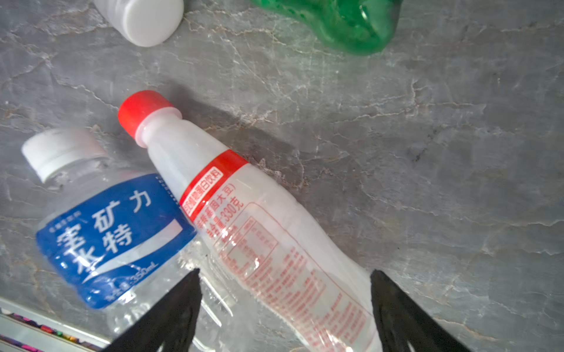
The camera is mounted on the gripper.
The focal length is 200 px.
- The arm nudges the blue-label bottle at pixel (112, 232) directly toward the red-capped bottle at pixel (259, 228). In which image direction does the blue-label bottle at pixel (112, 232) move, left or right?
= right
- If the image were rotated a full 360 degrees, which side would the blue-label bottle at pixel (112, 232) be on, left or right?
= left
